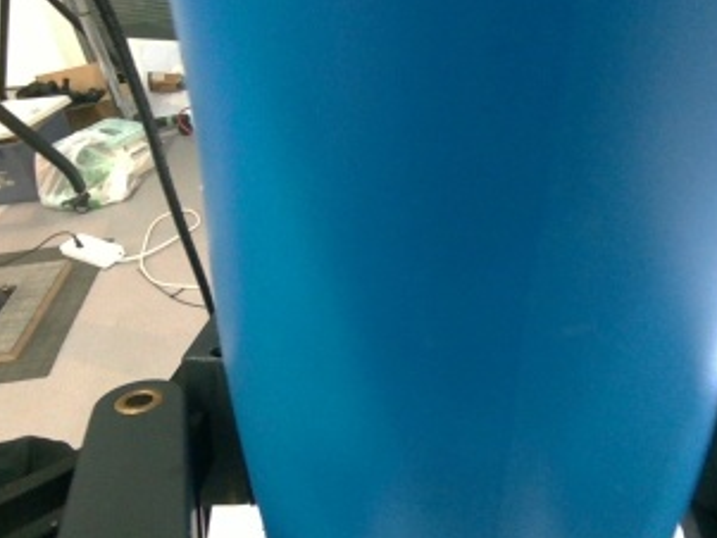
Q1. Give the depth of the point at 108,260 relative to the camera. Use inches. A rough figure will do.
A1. 69 inches

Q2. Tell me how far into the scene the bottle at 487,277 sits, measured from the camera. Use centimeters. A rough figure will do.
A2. 4 centimeters

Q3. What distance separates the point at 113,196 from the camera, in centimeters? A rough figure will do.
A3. 217 centimeters

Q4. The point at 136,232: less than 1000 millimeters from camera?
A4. nope

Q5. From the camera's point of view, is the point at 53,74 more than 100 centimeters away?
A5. yep

